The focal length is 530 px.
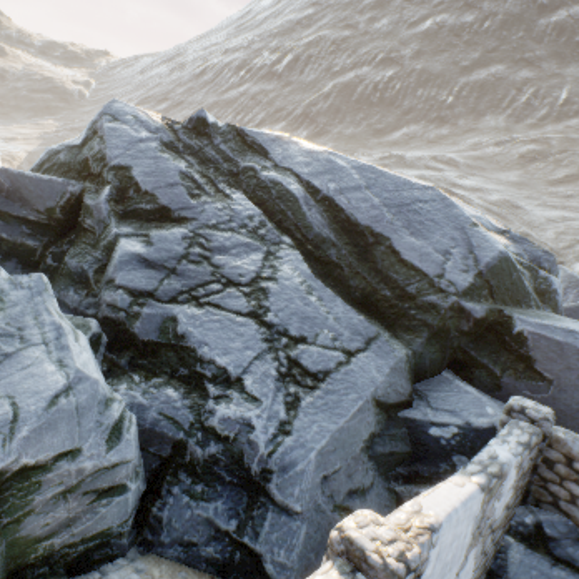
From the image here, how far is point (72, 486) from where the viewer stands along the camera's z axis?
289 inches

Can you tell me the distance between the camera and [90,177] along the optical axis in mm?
14223

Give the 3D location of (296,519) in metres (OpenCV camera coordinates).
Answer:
(0.01, 3.44, 8.92)

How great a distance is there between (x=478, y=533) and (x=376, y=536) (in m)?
3.43

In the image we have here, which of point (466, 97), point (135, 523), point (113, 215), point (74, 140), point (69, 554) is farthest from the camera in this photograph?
point (466, 97)

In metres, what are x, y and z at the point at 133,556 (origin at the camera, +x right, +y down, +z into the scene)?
(-2.55, 4.17, 8.89)

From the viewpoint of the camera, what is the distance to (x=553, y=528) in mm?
10455

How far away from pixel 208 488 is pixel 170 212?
613cm

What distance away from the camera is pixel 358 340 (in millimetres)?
11065

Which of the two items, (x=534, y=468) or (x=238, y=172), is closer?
(x=534, y=468)

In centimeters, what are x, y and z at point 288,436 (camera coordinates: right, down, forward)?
(-10, 229, 911)

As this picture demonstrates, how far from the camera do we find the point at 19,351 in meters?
7.78

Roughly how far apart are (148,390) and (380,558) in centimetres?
531

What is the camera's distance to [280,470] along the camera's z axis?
9097 mm

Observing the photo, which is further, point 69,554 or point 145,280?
point 145,280

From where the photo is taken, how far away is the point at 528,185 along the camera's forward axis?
2141 inches

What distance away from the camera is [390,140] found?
7225 cm

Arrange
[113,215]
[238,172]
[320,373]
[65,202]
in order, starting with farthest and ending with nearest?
[238,172] > [65,202] > [113,215] > [320,373]

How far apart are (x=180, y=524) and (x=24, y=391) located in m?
3.57

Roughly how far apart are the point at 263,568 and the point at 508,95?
7867cm

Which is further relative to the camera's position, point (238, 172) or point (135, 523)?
point (238, 172)

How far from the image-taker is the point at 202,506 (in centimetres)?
917

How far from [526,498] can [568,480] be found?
0.78 m
